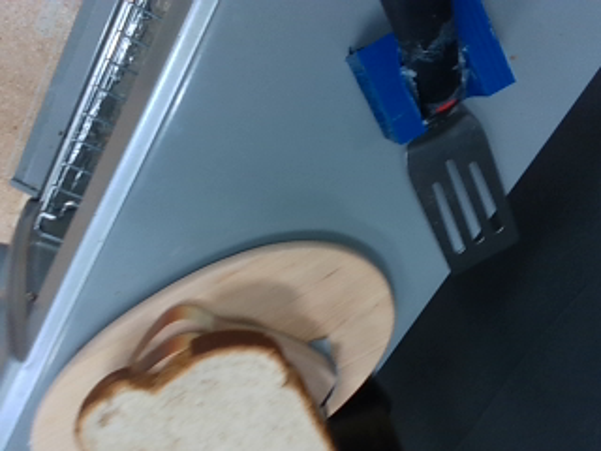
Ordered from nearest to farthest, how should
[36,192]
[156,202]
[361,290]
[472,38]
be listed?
1. [472,38]
2. [156,202]
3. [361,290]
4. [36,192]

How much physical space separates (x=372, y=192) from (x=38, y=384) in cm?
20.0

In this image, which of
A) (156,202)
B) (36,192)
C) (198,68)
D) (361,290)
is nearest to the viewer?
(198,68)

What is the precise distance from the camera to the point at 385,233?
0.301 metres

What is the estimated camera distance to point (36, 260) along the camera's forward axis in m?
0.367

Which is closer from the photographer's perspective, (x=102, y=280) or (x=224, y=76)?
(x=224, y=76)

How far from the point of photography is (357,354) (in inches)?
12.32

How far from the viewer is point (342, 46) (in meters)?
0.252

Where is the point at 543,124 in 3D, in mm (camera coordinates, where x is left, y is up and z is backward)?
(-117, 49, -290)

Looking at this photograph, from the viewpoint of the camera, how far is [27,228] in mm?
394

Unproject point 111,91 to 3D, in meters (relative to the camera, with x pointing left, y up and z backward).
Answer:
(0.135, 0.090, -0.395)

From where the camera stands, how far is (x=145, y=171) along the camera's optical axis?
263 mm

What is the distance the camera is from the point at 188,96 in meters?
0.251

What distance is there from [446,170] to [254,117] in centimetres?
9.9

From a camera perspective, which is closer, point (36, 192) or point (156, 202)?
point (156, 202)

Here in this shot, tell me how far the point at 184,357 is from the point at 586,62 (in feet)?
0.764

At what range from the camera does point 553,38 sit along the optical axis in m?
0.271

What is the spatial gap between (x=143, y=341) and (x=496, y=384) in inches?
11.40

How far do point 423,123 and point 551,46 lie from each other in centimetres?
8.2

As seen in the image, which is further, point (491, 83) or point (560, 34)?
point (560, 34)

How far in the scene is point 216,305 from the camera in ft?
0.917

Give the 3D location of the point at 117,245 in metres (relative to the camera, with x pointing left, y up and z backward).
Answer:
(0.092, -0.011, -0.276)

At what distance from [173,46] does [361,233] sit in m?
0.128
